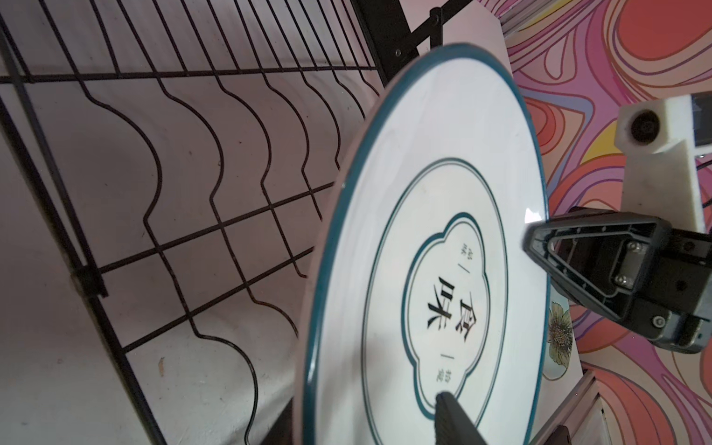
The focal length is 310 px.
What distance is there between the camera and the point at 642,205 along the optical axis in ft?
0.695

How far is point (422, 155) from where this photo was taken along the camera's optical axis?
0.109 m

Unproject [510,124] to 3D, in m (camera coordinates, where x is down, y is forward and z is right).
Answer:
(-0.046, 0.157, 0.079)

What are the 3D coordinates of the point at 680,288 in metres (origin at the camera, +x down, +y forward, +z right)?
(0.037, 0.177, 0.195)

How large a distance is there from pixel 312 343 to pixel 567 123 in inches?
30.07

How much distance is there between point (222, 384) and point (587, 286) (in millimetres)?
240

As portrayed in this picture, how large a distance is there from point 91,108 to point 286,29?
0.159m

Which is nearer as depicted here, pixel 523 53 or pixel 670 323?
pixel 670 323

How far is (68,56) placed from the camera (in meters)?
0.174

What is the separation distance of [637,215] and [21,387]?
341 millimetres

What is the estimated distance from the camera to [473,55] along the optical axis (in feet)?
0.379

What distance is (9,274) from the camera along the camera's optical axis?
0.505ft

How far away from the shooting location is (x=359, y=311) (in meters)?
0.082

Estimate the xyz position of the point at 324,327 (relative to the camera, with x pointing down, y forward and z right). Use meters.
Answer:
(0.020, 0.064, -0.006)

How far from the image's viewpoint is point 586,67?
0.614 meters

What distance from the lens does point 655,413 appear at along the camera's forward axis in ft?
1.726

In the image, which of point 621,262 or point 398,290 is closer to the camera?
point 398,290

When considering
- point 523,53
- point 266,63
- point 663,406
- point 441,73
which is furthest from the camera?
point 523,53

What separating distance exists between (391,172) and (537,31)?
81.0 cm

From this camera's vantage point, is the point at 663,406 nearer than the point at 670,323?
No

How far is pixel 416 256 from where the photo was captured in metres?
0.118

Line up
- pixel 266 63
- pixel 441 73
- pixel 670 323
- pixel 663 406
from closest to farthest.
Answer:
1. pixel 441 73
2. pixel 670 323
3. pixel 266 63
4. pixel 663 406

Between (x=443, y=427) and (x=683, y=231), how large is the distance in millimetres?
213
